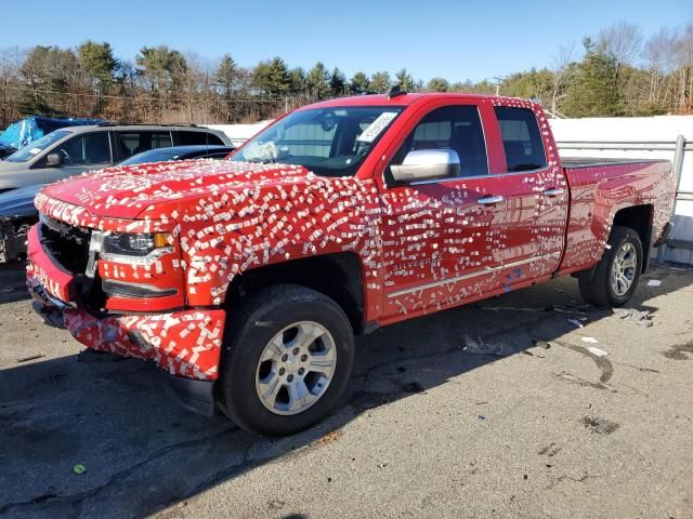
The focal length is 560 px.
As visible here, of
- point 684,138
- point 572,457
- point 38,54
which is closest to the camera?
point 572,457

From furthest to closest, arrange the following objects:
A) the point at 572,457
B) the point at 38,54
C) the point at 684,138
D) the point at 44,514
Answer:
1. the point at 38,54
2. the point at 684,138
3. the point at 572,457
4. the point at 44,514

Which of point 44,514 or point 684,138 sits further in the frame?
point 684,138

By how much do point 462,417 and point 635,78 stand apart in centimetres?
4514

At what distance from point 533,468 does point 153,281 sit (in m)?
2.20

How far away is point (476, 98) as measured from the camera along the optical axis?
14.2 ft

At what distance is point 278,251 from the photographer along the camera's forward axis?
2.96 metres

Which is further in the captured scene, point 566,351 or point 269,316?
point 566,351

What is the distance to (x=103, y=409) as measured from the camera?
11.7ft

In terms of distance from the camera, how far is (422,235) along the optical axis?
12.0ft

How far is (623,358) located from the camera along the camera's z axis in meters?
4.62

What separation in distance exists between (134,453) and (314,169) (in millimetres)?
1977

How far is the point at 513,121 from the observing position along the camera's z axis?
466 cm

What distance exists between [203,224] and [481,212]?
2.11 meters

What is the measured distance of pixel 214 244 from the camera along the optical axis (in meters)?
2.75

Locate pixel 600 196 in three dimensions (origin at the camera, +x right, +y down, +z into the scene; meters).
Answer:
(2.37, -0.59, 5.24)

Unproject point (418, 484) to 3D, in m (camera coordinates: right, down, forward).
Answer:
(0.36, 1.14, 2.85)

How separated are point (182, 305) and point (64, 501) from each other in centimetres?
107

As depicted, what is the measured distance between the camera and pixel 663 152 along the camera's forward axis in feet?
28.5

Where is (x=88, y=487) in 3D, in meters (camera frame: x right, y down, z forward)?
(-1.28, 1.13, 2.78)

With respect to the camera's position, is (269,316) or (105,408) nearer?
(269,316)

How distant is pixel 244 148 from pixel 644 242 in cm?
452

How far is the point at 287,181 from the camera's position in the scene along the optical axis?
10.5ft
